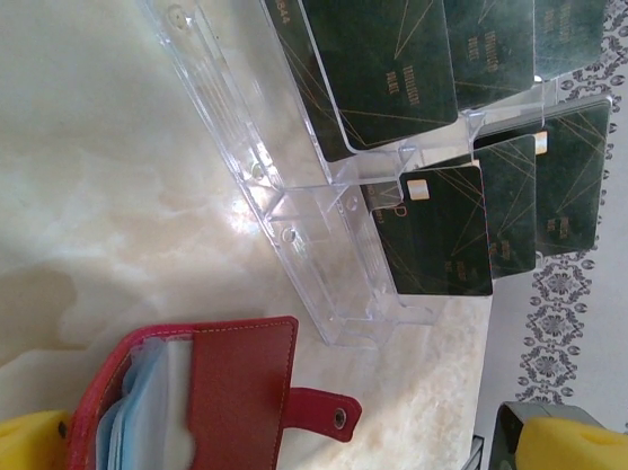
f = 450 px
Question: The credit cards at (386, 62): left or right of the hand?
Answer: Right.

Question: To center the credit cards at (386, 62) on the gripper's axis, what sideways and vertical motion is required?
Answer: Right 31 millimeters / up 71 millimeters.

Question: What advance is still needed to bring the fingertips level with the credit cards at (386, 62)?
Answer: 103 millimeters.

